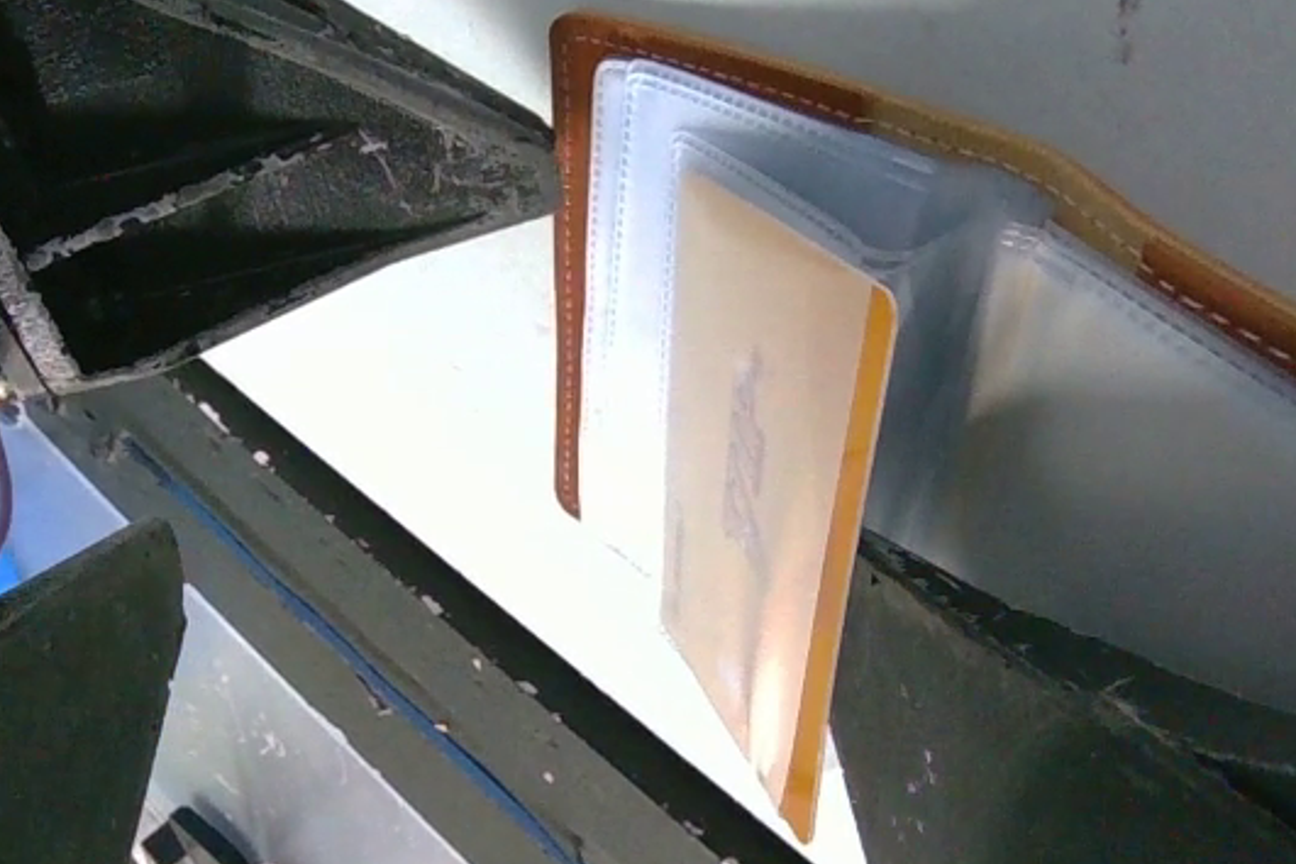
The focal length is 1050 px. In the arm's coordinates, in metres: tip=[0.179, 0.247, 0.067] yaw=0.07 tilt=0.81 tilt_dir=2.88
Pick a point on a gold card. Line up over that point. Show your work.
Gold card: at (784, 320)
Where the gripper would land: (646, 423)
Gap right in the picture: about 0.026 m
Gap up in the picture: about 0.036 m
Picture right, in the arm's axes = (cos(yaw), sin(yaw)) = (cos(0.07), sin(0.07)) = (0.998, 0.070)
Picture up, in the arm's axes = (-sin(yaw), cos(yaw)) = (-0.070, 0.998)
Move = gap right * picture right + gap up * picture up = 0.026 * (0.998, 0.070) + 0.036 * (-0.070, 0.998) = (0.023, 0.038) m
Target = tip + move = (0.179, 0.247) + (0.023, 0.038) = (0.202, 0.285) m
Distance to move = sqrt(0.023^2 + 0.038^2) = 0.044 m
Lined up to begin with (within 0.02 m)? 0.044 >= 0.02, so no
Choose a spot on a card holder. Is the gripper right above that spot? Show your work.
Card holder: at (1172, 462)
Where the gripper would land: (646, 423)
Gap right in the picture: about 0.069 m
Gap up in the picture: about 0.037 m (measured parallel to the ground, though from here the point appears below the landing spot)
Picture right, in the arm's axes = (cos(yaw), sin(yaw)) = (cos(0.07), sin(0.07)) = (0.998, 0.070)
Picture up, in the arm's axes = (-sin(yaw), cos(yaw)) = (-0.070, 0.998)
Move = gap right * picture right + gap up * picture up = 0.069 * (0.998, 0.070) + 0.037 * (-0.070, 0.998) = (0.066, 0.042) m
Target = tip + move = (0.179, 0.247) + (0.066, 0.042) = (0.245, 0.289) m
Distance to move = sqrt(0.066^2 + 0.042^2) = 0.078 m
Lined up (within 0.02 m)? 0.078 >= 0.02, so no
